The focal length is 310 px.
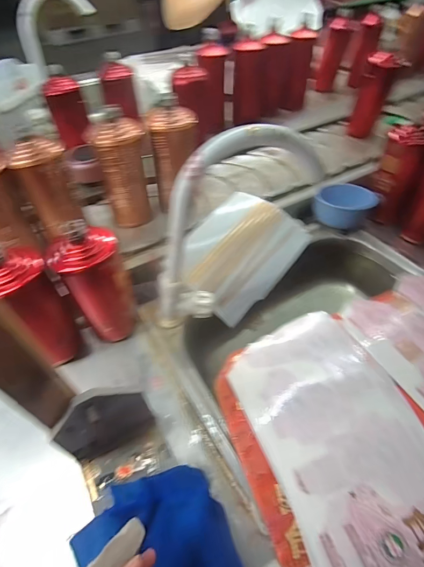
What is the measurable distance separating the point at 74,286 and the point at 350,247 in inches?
20.00

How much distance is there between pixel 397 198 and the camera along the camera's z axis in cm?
59.7

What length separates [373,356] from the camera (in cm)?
44.4

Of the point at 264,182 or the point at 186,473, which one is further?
the point at 264,182

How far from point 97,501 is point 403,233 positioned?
0.673 m

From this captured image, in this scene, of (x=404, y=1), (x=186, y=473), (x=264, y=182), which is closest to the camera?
(x=186, y=473)

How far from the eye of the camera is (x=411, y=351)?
448mm

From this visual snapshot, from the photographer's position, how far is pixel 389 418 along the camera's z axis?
1.266ft

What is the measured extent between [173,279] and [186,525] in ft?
0.909

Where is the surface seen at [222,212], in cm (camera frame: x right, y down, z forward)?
(1.9, -13.3, 59.3)

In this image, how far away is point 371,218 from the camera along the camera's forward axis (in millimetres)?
650

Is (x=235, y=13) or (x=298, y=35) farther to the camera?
(x=235, y=13)

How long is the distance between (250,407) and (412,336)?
10.67 inches

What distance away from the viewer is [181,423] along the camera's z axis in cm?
40.3

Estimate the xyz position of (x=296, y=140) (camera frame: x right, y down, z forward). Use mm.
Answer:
(87, -147, 326)

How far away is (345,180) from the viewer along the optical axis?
67.9 cm

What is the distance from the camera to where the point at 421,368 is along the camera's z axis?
432 millimetres

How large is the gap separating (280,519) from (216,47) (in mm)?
841

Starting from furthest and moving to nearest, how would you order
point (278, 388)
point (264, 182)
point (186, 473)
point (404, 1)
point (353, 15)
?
point (404, 1) → point (353, 15) → point (264, 182) → point (278, 388) → point (186, 473)

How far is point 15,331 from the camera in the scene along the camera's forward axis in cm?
22.7

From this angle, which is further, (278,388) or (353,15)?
(353,15)

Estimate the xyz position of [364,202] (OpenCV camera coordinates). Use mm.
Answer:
(290, -154, 598)

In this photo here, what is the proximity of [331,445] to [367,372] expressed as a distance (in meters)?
0.115
